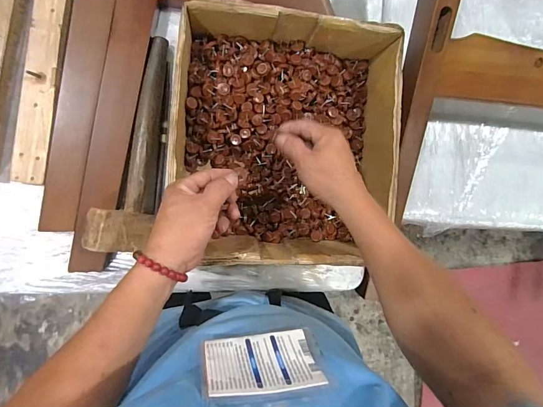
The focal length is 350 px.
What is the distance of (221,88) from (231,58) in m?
0.043

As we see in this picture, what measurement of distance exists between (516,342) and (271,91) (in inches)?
60.61

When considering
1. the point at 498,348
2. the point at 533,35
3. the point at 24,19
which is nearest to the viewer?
the point at 498,348

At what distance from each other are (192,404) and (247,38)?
440mm

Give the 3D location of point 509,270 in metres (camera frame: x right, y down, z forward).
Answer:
(0.944, 0.265, 1.421)

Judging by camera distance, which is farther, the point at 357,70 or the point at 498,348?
the point at 357,70

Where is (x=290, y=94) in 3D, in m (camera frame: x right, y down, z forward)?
(0.027, -0.155, 0.490)

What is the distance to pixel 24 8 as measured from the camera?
1.515ft

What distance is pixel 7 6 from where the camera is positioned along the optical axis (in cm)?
44.4

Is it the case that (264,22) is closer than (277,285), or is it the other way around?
(264,22)

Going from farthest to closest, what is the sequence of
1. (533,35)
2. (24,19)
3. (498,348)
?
1. (533,35)
2. (24,19)
3. (498,348)

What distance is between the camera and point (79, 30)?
1.541 feet

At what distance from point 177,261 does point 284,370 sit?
5.49 inches

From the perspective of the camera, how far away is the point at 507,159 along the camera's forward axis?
600 millimetres

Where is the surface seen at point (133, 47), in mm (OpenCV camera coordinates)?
(-195, -221, 482)

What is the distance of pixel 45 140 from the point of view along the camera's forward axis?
0.476 meters

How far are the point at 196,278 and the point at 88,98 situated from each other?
0.304 m

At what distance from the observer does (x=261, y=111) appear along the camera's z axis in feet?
1.667

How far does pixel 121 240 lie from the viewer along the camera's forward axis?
46.0 centimetres

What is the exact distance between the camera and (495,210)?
2.032ft

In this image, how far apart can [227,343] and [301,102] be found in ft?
1.135

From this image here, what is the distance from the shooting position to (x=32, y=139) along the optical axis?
0.473m
